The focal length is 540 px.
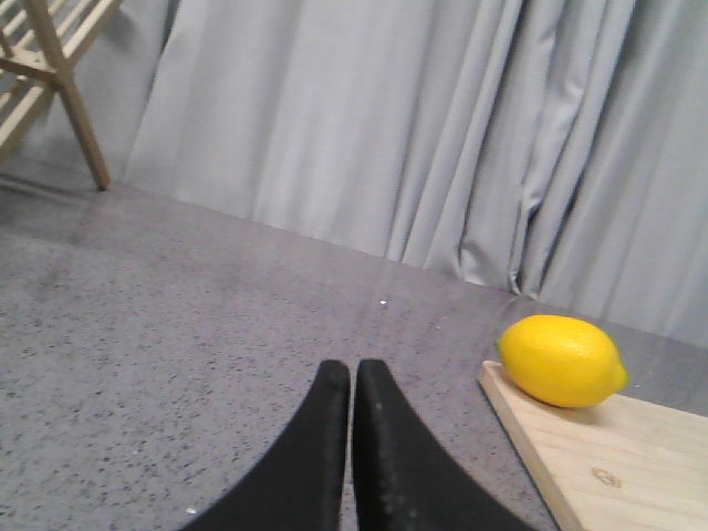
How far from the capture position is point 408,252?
31.45 inches

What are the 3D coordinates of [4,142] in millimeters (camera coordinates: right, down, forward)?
(-303, -88, 477)

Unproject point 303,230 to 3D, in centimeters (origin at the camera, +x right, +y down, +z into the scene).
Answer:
(-7.5, -1.9, 79.6)

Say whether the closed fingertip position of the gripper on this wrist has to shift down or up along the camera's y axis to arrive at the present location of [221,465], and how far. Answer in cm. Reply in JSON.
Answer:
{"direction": "down", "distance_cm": 7.7}

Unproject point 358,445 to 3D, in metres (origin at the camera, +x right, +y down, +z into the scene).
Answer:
(0.001, 0.037, 0.102)

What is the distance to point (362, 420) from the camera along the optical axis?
0.096 meters

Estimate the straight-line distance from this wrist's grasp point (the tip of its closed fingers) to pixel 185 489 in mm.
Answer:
174

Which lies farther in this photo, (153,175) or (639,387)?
(153,175)

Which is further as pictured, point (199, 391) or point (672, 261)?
point (672, 261)

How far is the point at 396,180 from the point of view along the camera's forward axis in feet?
2.556

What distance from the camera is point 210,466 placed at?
0.886 ft

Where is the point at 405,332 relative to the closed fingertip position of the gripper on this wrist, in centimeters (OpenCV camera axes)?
(4.9, 5.3, 41.0)

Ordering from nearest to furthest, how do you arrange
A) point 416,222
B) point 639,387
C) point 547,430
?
point 547,430 → point 639,387 → point 416,222

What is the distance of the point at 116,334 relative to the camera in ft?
1.203

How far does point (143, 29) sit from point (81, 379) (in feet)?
1.809

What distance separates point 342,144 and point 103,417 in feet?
1.780

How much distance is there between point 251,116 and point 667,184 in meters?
0.612

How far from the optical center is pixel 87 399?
0.293m

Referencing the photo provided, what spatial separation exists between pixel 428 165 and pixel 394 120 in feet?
0.265

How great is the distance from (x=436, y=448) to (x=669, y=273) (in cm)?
87.4

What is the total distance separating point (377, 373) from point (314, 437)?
0.085ft

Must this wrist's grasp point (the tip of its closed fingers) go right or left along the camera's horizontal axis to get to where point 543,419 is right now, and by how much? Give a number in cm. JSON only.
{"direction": "right", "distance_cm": 13.2}

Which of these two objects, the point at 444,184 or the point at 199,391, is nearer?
the point at 199,391

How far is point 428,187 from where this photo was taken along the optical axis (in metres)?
0.771

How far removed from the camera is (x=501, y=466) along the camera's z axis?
34.6cm

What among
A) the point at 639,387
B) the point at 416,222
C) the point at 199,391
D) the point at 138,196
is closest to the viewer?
the point at 199,391

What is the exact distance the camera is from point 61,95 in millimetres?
549
